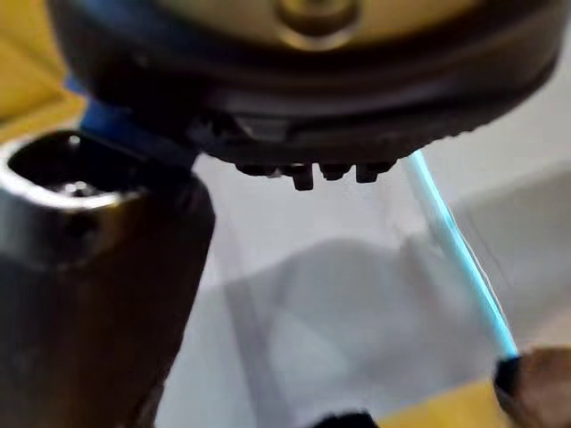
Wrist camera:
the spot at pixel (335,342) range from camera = 71.8cm
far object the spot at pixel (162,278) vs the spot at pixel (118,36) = the spot at pixel (162,278)
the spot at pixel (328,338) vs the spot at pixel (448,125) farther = the spot at pixel (328,338)
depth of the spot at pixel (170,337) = 8.7cm
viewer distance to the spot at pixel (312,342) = 72.2cm
